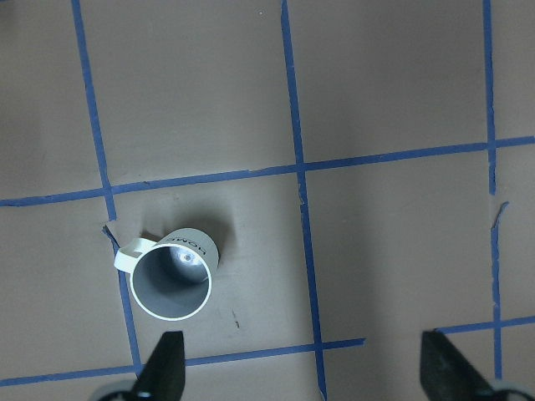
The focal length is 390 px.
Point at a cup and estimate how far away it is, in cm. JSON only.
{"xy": [171, 269], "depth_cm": 49.4}
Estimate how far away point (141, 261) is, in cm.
41.2
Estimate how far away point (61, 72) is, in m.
0.458
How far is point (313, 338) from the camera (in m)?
0.511
